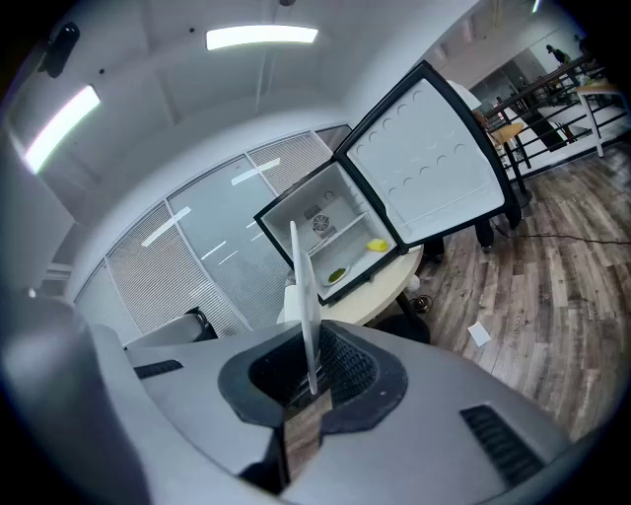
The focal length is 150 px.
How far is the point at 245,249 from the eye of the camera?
4.820 feet

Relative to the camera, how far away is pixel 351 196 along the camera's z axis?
63.1cm

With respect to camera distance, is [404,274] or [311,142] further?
[311,142]

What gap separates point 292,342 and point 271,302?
1557mm

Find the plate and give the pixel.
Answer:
[305,295]

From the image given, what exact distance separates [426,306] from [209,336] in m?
1.781

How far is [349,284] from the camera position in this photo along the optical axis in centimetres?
58.9

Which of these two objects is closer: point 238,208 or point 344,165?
point 344,165

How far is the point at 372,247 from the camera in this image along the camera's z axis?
630 millimetres

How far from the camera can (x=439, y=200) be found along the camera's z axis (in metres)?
0.361

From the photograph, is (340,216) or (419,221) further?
(340,216)

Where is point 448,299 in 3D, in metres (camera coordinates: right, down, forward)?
(1.083, 0.414, 0.965)

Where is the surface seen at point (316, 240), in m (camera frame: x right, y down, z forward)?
(-0.002, -0.049, 0.774)

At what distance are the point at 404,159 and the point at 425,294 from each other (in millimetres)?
1310

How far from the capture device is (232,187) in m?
1.516

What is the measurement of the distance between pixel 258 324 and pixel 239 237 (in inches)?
36.91

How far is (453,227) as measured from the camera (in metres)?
0.337

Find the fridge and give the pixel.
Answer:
(329, 237)

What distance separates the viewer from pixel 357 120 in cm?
212.0
